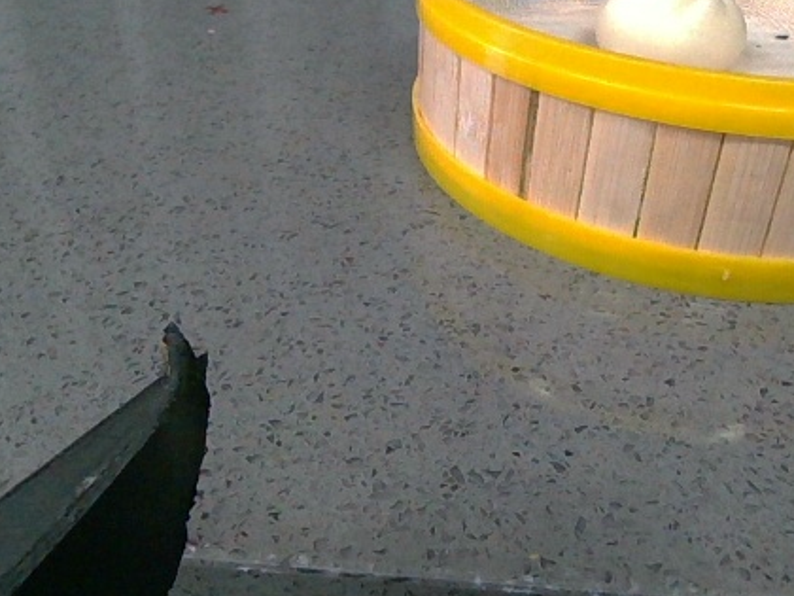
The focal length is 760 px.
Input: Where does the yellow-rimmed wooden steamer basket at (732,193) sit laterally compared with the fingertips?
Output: 6.9 cm right.
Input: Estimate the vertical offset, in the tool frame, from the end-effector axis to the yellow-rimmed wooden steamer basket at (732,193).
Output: 2.4 cm down.
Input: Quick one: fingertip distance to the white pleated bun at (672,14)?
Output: Roughly 21.9 cm.
